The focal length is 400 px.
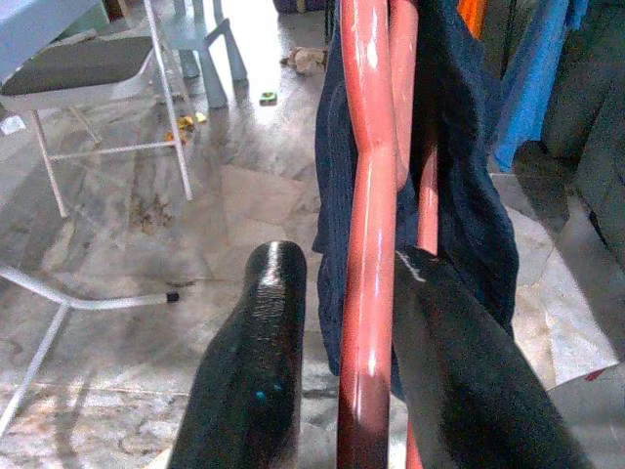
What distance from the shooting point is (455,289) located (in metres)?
0.078

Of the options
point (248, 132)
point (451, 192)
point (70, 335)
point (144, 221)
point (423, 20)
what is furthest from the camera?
point (248, 132)

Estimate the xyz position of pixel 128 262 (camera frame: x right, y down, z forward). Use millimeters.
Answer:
(-519, 81, 1099)

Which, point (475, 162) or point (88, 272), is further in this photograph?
point (88, 272)

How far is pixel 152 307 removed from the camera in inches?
39.44

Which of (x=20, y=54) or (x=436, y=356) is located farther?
(x=20, y=54)

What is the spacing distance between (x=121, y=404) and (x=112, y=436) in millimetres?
63

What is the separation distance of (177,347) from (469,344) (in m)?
0.965

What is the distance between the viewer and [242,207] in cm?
122.6

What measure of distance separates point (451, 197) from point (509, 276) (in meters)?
0.040

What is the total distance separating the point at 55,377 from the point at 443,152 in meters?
1.036

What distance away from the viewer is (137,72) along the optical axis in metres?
1.028

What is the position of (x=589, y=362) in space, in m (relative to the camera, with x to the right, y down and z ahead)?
(0.599, 0.282, 0.866)

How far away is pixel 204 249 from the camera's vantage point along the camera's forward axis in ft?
3.674

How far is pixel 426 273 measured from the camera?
0.085 meters

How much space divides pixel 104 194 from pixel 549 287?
4.365ft

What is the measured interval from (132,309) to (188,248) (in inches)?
8.65

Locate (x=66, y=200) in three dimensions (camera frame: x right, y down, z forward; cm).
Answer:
(-80.1, -10.4, 127.5)

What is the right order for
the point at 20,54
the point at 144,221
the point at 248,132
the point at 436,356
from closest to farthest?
the point at 436,356, the point at 20,54, the point at 144,221, the point at 248,132

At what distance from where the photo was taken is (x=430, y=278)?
83 millimetres

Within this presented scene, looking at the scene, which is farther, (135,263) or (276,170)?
(276,170)

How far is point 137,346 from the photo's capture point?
0.934 meters

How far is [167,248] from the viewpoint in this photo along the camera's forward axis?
1127 millimetres
